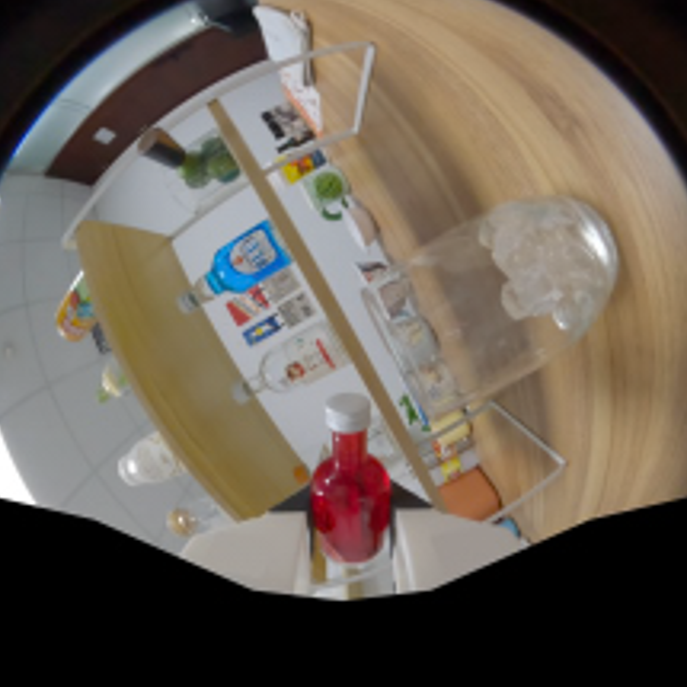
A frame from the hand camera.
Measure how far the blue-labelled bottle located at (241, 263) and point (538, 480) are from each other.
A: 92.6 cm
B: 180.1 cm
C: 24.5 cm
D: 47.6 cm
D
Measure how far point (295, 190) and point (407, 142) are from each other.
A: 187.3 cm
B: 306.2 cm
A
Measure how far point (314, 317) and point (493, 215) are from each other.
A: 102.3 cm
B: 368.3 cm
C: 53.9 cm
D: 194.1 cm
D
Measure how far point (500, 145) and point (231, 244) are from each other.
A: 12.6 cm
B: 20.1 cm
B
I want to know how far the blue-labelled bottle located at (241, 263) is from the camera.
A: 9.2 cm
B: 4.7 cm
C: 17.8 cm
C
